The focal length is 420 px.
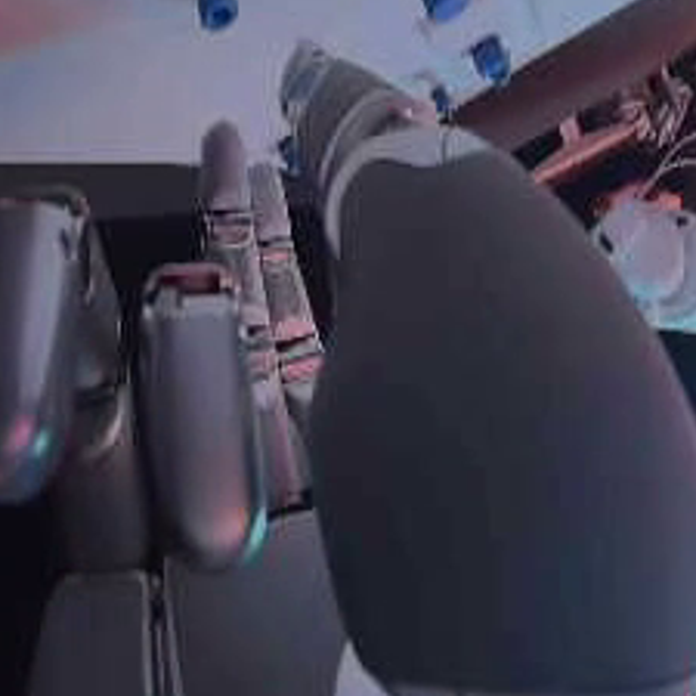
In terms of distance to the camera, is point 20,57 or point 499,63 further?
point 499,63

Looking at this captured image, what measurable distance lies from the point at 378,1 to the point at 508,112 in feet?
1.131

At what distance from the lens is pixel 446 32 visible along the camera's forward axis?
20.9cm

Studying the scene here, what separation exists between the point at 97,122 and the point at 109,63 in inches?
1.75

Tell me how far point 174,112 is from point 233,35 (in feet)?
0.194

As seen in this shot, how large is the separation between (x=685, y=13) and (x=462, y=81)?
31.9 cm

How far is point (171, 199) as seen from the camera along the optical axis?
0.302 metres

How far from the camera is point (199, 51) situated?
15.4 centimetres

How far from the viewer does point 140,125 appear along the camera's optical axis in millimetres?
192

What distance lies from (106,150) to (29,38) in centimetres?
9.6

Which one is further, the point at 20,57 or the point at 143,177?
the point at 143,177

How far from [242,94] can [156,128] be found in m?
0.051

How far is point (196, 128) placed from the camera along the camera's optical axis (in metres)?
0.218

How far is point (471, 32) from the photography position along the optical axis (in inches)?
8.57

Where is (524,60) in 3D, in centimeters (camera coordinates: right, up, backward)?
(15.3, 19.6, -30.3)

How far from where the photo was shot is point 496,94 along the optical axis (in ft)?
1.211

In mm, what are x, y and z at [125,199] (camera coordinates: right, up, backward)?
(-161, 80, -267)

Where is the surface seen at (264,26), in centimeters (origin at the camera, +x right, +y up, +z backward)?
(-3.8, 11.0, -15.6)

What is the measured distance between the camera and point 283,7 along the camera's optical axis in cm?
15.0

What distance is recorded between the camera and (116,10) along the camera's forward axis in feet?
0.367
